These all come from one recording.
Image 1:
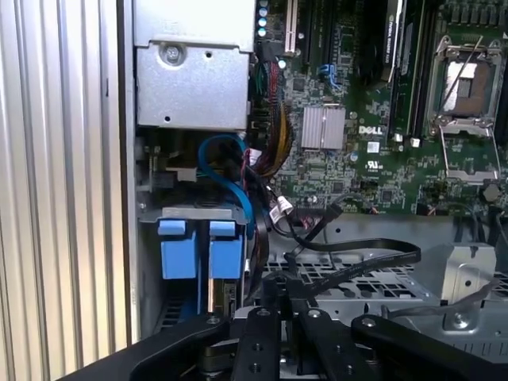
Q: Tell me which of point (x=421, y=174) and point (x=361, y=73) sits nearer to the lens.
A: Going with point (x=361, y=73).
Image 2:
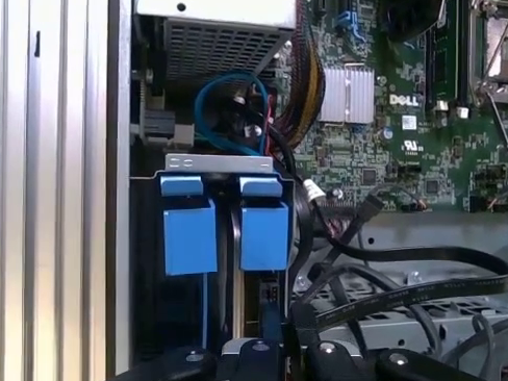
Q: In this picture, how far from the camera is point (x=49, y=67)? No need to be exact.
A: 30 cm from the camera.
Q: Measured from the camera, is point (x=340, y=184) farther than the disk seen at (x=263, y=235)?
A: Yep
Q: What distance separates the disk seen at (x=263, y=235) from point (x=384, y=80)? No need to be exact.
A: Approximately 22 cm.
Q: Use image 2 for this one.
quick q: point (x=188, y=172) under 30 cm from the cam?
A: Yep
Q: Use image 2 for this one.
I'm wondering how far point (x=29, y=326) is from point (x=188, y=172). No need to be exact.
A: Somewhere around 21 cm.
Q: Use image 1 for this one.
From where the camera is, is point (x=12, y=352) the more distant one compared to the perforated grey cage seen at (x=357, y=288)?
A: Yep
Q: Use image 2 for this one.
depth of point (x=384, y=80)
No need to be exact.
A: The camera is 33 cm from point (x=384, y=80).
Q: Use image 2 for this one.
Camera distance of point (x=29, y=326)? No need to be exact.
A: Its depth is about 29 cm.
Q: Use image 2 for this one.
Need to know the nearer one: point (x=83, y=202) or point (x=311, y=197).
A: The closer one is point (x=311, y=197).
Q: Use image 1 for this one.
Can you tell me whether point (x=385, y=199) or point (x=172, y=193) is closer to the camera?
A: Point (x=172, y=193) is nearer.
